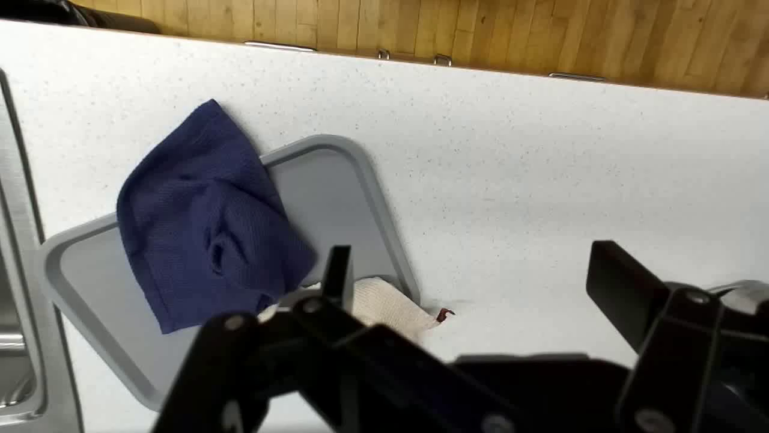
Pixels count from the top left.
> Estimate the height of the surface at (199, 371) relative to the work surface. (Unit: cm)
The surface at (199, 371) is 44.0 centimetres above the work surface.
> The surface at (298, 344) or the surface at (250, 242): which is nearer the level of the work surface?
Of the surface at (298, 344) and the surface at (250, 242), the surface at (250, 242) is lower.
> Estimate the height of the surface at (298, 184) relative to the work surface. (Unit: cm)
Measured up from the work surface, the surface at (298, 184) is at 0.0 centimetres.
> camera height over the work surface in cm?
The camera is 51.5 centimetres above the work surface.
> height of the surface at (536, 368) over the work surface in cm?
The surface at (536, 368) is 44.9 centimetres above the work surface.
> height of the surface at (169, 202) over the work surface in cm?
Measured up from the work surface, the surface at (169, 202) is at 2.5 centimetres.
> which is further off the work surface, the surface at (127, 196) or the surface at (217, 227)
Of the surface at (127, 196) and the surface at (217, 227), the surface at (217, 227) is higher.
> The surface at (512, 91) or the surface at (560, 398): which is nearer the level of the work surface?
The one that's lower is the surface at (512, 91).
